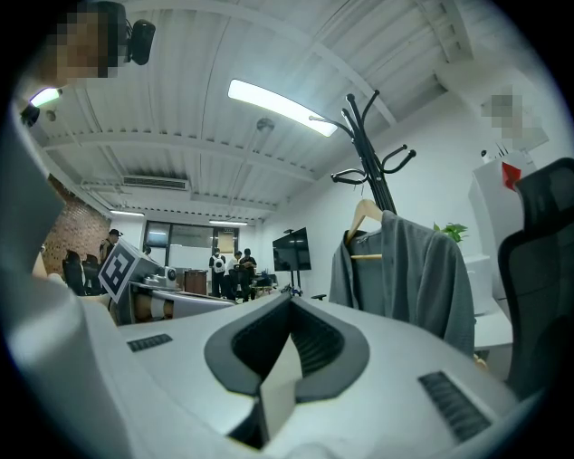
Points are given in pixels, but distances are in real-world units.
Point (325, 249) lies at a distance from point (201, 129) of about 2.63 m.
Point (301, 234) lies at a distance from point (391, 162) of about 1.71 m.
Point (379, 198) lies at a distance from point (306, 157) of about 2.20 m.
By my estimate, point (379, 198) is 0.34 m from the camera.
